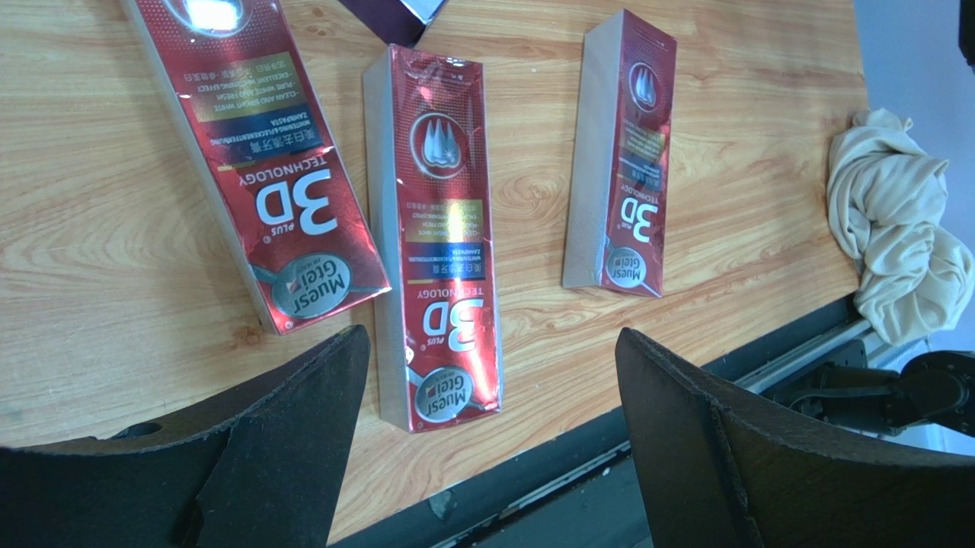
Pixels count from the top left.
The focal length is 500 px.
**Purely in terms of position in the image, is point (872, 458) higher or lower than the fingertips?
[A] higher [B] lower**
[B]

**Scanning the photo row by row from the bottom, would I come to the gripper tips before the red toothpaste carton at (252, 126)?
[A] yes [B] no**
[A]

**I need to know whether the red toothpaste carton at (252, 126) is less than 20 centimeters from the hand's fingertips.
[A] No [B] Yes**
[B]

